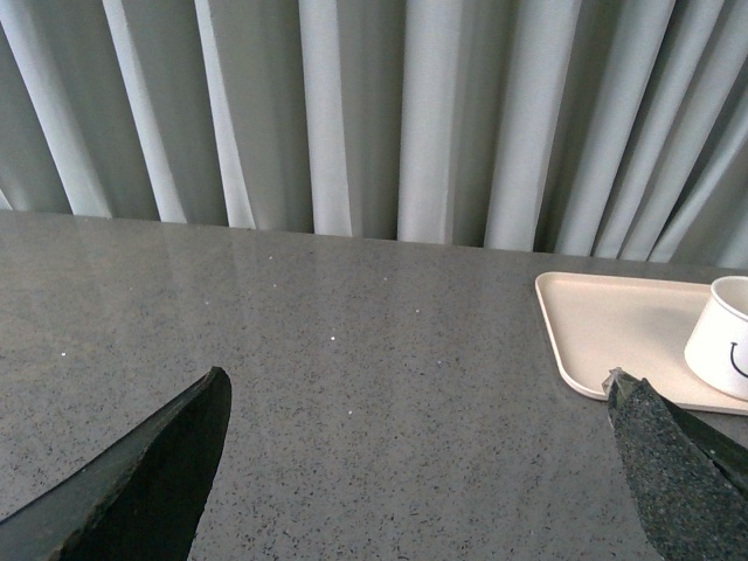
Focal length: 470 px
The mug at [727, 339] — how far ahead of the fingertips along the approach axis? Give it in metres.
0.241 m
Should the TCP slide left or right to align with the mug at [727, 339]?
right
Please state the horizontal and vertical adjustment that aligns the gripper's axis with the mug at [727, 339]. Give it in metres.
0.295 m right and 0.167 m down
